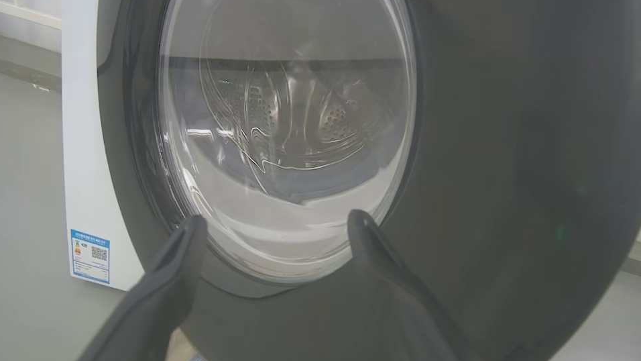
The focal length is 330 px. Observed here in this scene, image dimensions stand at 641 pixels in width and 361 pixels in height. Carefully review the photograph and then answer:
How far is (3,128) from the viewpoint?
2.693ft

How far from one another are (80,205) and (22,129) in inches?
25.81

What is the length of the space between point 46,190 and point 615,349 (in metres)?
1.508

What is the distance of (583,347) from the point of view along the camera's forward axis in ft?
2.977

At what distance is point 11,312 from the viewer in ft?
1.541

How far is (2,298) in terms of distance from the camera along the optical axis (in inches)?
18.96

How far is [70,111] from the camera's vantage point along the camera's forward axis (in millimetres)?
389

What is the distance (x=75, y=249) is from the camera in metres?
0.509

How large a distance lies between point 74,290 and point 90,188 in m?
0.227

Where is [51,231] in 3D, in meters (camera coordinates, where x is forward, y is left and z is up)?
(0.618, 0.547, -0.106)

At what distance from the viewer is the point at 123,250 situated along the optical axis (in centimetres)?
50.8

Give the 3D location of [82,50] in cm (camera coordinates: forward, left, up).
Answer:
(35.1, 28.1, 15.3)

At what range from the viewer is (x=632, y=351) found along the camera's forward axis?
957mm

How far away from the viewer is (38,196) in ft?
2.220

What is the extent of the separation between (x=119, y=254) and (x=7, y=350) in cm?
19.7

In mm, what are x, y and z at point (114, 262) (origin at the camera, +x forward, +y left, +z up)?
(521, 342, -137)
